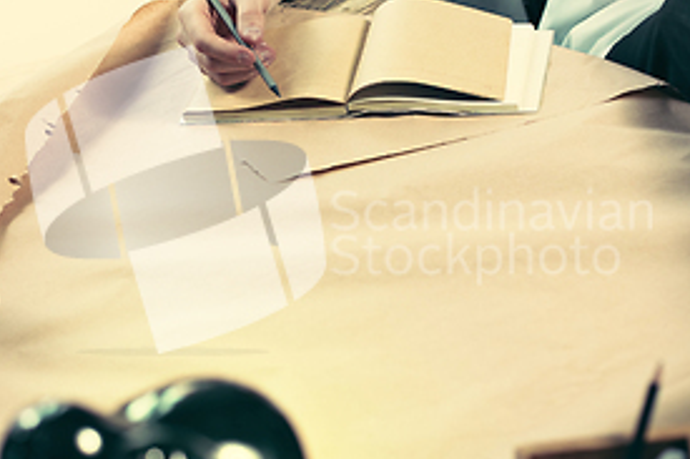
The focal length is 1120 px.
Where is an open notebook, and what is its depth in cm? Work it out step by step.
Pixel: (390, 66)
Endpoints: (207, 84), (548, 51)
Span in pixels = √((548 - 207)² + (84 - 51)²) = 343 px
True span ≈ 29.0 cm
Depth = focal length · true span / span in pixels = 1120 · 29.0 / 343 = 94.7 cm
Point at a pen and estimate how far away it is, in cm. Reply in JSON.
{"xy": [222, 11], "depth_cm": 97.4}
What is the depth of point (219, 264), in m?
0.804
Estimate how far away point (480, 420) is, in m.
0.666
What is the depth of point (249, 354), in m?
0.729
